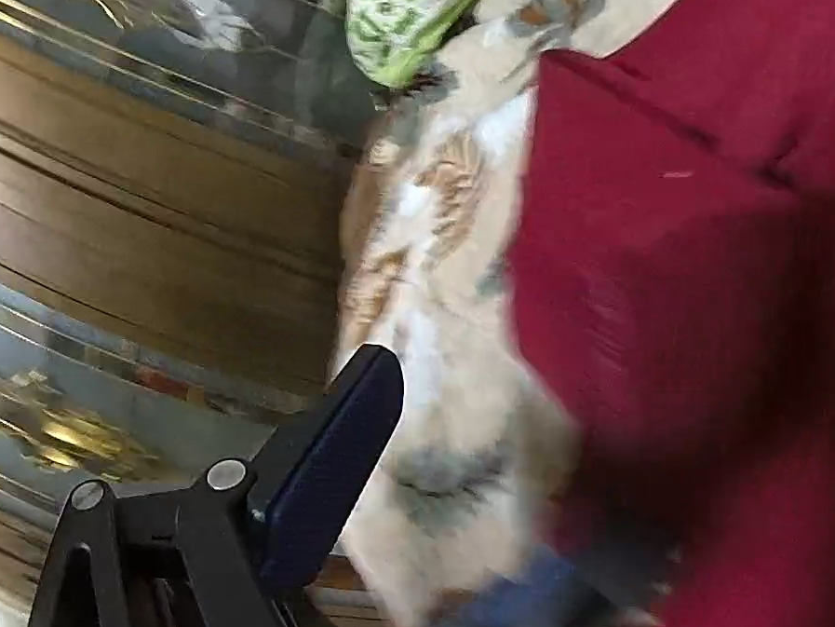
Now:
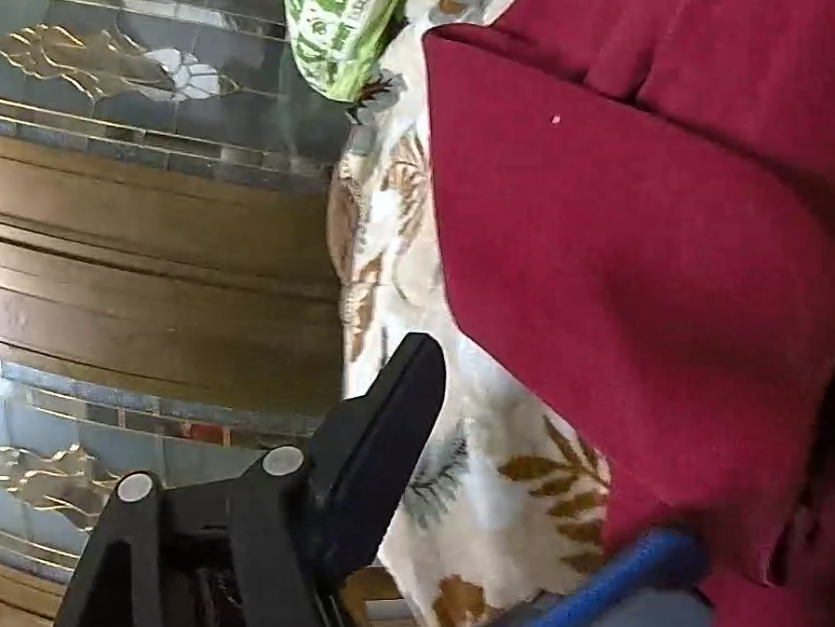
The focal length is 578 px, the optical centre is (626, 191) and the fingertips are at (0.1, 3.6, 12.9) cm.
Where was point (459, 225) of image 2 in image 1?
[538, 249]
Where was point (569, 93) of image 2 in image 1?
[689, 150]
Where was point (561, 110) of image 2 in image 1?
[679, 165]
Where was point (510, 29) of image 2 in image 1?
[629, 68]
